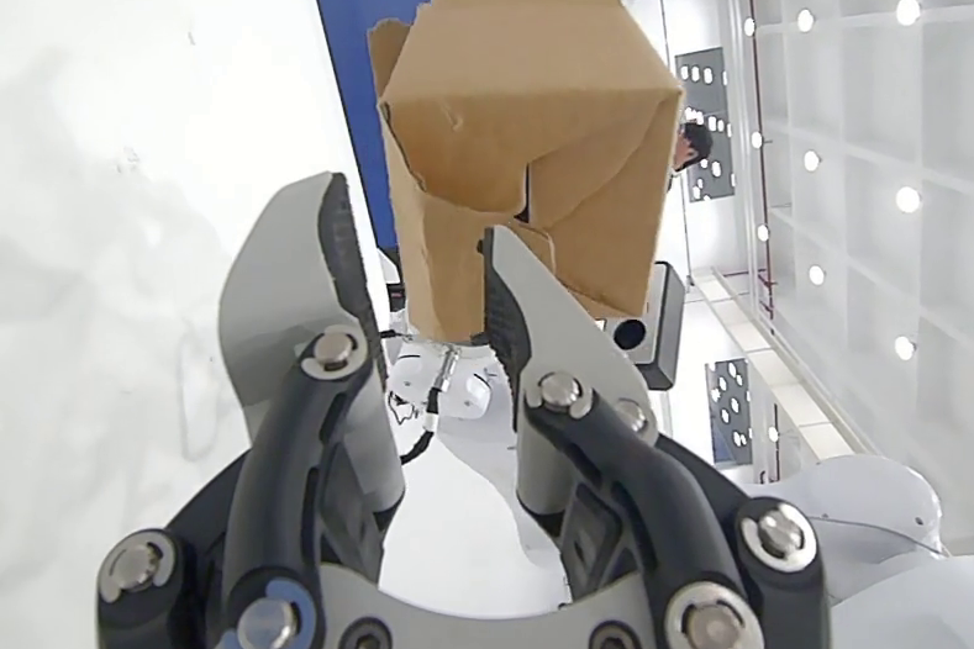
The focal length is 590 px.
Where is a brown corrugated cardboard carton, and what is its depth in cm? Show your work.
Position in the image: (527, 103)
Endpoints: (388, 166), (675, 126)
Apparent span = √((675 − 388)² + (166 − 126)²) = 290 px
Real span ≈ 8.0 cm
Depth = focal length × real span ÷ apparent span = 590 × 8.0 ÷ 290 = 16.3 cm
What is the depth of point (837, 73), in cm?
559.2
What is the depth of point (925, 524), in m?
0.464
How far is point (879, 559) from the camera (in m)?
0.464
